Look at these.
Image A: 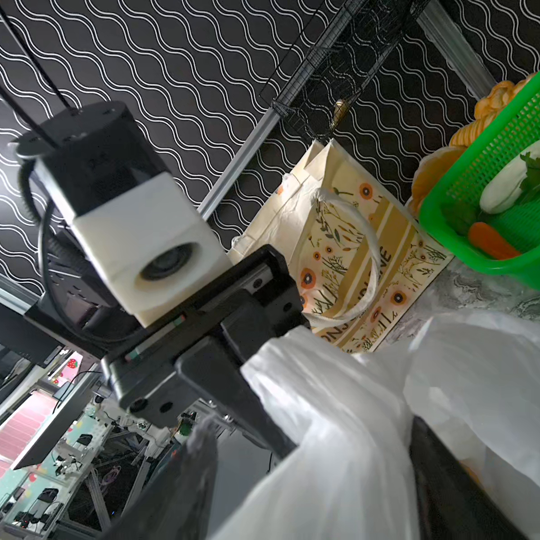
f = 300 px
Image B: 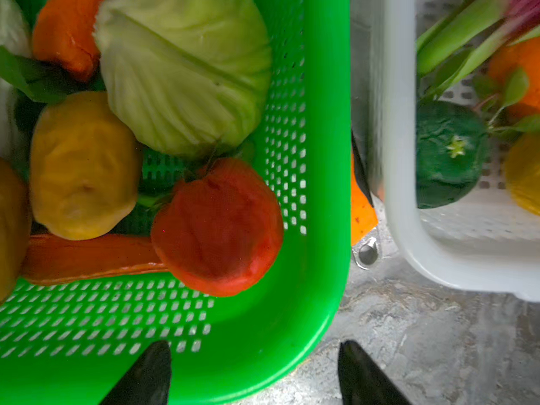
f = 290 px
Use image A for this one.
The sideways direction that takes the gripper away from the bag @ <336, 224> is left.
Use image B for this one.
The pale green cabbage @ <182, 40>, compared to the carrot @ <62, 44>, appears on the right side in the image.
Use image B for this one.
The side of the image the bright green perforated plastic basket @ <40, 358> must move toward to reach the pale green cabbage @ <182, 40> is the right.
